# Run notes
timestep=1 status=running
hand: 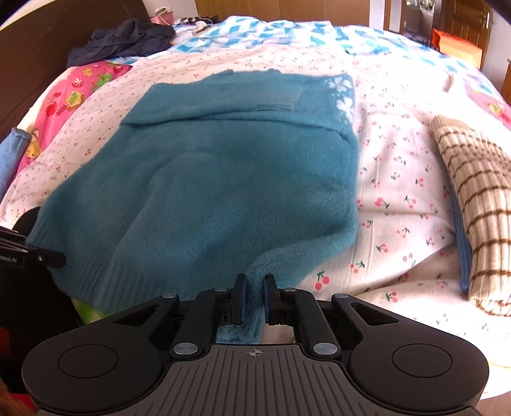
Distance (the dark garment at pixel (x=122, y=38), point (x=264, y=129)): 848 mm
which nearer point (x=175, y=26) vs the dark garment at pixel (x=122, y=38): The dark garment at pixel (x=122, y=38)
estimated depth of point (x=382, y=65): 461 mm
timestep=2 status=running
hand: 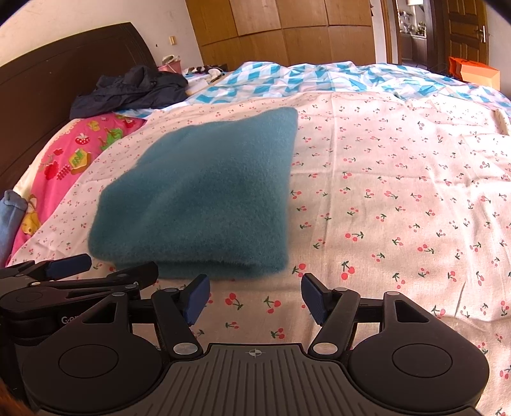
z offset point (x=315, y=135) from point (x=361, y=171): 95 mm
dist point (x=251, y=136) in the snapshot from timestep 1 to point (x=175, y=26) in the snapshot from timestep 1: 1391 mm
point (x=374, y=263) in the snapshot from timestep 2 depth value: 191 mm
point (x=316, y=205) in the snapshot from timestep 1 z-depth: 236 mm
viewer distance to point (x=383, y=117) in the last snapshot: 381 mm
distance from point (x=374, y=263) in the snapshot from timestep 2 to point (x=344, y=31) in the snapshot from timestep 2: 2197 mm
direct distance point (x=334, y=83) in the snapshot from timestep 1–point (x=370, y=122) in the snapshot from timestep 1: 104 mm
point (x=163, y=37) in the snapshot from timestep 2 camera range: 1350 mm
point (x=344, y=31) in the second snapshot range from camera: 1472 mm
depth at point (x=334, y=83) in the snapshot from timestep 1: 355 mm
